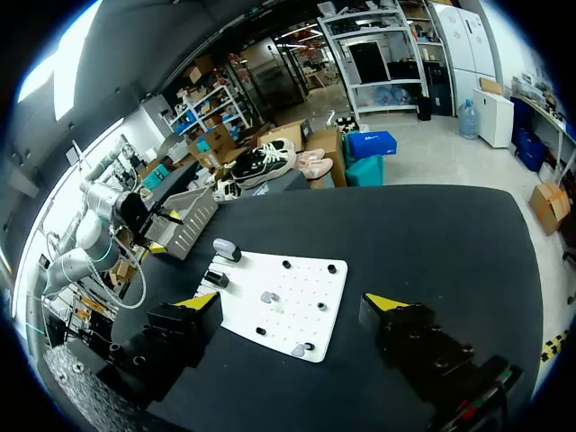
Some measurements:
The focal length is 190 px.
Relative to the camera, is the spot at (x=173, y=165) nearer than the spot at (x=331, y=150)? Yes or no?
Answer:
no
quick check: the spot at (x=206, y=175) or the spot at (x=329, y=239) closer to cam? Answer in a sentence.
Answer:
I'd say the spot at (x=329, y=239).
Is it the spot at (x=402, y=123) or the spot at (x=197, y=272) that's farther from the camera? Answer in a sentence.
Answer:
That's the spot at (x=402, y=123).
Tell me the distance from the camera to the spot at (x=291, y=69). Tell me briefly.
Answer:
Somewhere near 3.59 m.
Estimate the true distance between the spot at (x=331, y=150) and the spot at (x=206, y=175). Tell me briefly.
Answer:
About 2.11 m, straight-line.
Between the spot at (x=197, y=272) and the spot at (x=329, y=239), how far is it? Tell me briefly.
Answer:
~0.33 m
